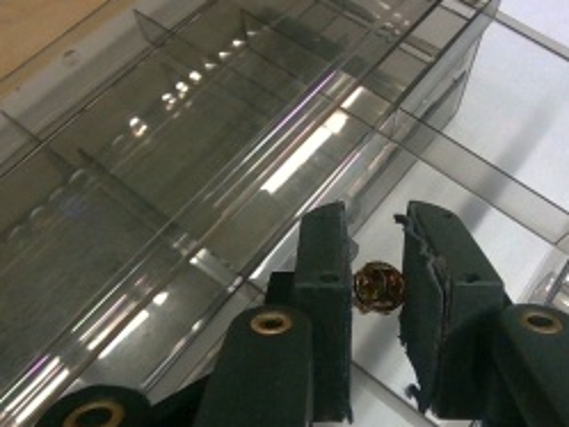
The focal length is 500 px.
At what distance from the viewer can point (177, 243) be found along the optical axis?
12.6 centimetres

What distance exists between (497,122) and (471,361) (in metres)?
0.21

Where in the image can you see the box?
(131, 126)

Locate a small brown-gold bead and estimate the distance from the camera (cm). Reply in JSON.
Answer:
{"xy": [378, 286], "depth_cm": 9.1}

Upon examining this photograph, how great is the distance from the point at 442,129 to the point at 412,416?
14.1 cm

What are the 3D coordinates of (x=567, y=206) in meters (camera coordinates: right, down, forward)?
(0.137, -0.003, 0.228)

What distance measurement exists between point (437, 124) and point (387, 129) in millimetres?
91

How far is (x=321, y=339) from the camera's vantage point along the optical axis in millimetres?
75

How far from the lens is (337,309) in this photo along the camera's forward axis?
7.4 centimetres

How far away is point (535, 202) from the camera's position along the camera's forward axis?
141mm

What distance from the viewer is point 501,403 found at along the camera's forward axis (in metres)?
0.07

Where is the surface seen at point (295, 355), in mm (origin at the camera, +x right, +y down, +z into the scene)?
(2, 18, 63)

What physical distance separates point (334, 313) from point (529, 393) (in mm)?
29

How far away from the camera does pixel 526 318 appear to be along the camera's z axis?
6.8cm

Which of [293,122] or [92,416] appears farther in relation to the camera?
[293,122]

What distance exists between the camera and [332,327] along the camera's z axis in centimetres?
7.5

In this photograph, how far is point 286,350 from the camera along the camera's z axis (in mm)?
65

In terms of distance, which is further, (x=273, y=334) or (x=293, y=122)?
(x=293, y=122)
